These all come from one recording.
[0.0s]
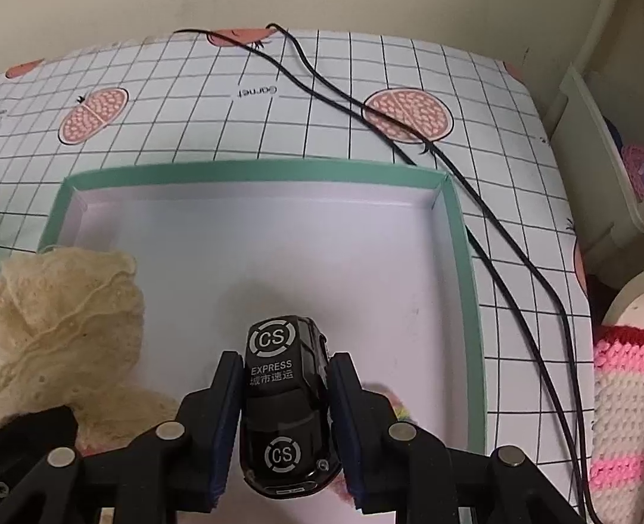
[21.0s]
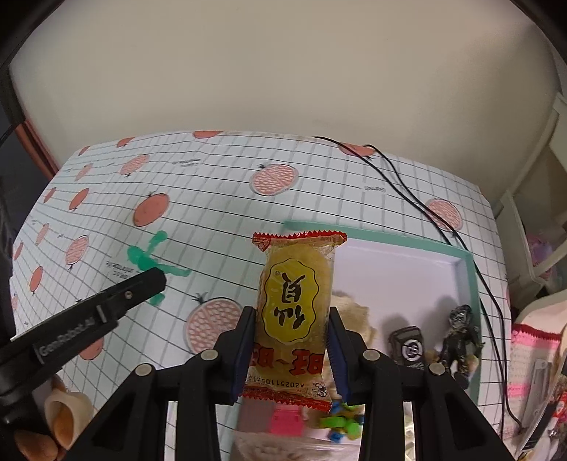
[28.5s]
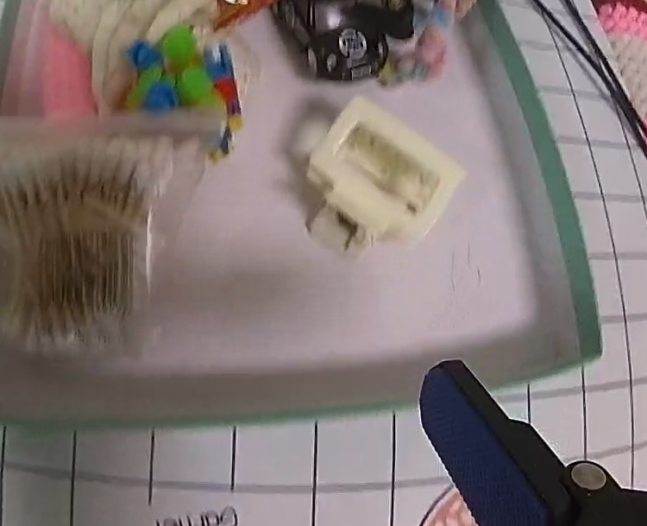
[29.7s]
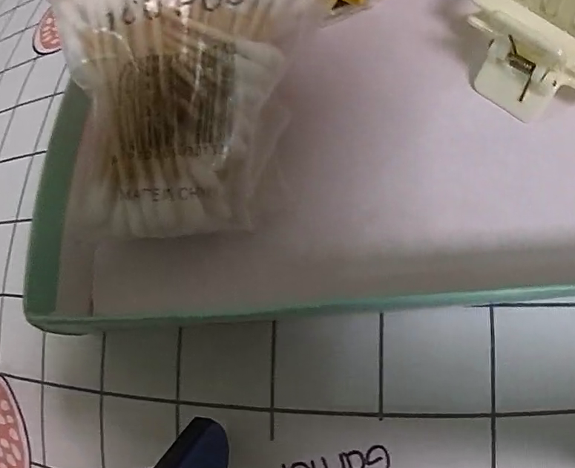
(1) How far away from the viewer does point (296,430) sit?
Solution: approximately 11.2 cm
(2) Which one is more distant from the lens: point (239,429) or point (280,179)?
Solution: point (280,179)
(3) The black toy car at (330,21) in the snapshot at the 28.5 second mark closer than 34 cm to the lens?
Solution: yep
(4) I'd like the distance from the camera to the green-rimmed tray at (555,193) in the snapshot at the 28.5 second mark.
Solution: approximately 19.9 cm
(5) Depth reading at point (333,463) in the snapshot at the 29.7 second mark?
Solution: approximately 10.7 cm
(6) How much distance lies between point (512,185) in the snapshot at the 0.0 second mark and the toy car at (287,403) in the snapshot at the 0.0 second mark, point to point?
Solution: approximately 19.2 cm
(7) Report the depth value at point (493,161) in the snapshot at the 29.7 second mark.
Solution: approximately 12.2 cm
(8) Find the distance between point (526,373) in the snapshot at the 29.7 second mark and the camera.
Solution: approximately 10.0 cm
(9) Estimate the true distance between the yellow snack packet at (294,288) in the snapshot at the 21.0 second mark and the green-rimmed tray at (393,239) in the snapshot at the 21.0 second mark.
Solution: approximately 17.1 cm
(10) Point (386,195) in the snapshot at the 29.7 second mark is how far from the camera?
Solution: approximately 12.7 cm
